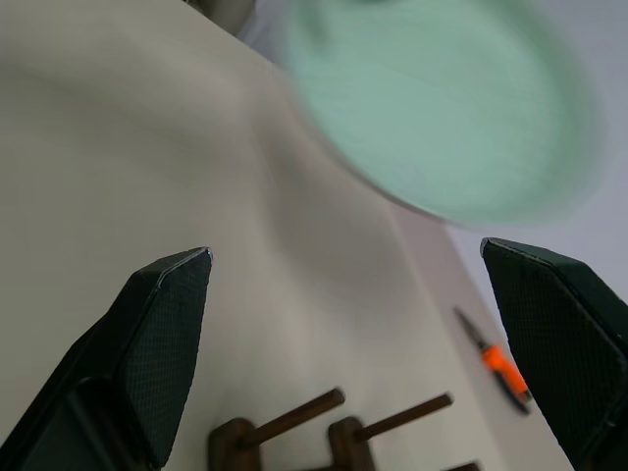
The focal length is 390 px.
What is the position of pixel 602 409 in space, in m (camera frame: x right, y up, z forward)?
(0.047, -0.028, 0.061)

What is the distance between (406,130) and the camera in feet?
0.759

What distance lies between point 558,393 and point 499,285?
0.094 ft

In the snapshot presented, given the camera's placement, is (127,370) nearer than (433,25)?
Yes

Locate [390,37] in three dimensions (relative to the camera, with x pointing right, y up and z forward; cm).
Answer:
(5.3, 13.0, 25.3)

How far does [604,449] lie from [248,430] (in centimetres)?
18.9

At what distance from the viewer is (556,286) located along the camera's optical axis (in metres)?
0.071

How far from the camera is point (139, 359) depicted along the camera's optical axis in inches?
2.46

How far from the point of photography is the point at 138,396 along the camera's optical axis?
62 millimetres

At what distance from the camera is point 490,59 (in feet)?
0.873

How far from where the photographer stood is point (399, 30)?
0.256m

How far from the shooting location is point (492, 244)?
9.7 centimetres

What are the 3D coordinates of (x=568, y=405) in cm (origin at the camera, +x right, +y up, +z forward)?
(4.7, -3.1, 6.9)

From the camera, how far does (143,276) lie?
7.3 cm

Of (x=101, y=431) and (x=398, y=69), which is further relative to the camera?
(x=398, y=69)

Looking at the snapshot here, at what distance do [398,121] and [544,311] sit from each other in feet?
0.585

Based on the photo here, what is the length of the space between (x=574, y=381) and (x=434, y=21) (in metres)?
0.266

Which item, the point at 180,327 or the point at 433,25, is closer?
the point at 180,327

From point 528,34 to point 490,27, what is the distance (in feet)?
0.091

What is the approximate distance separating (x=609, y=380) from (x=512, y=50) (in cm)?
27.7

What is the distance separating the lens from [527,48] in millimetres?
271
